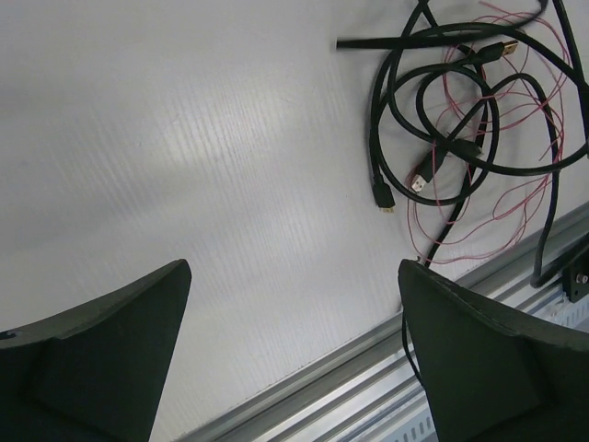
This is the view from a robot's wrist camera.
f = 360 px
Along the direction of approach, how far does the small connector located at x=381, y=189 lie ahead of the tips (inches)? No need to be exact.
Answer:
Something like 5in.
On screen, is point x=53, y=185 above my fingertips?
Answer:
Yes.
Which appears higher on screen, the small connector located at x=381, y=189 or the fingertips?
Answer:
The small connector located at x=381, y=189 is higher in the photo.
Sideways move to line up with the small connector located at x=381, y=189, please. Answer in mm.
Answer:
Best guess: 70mm right.
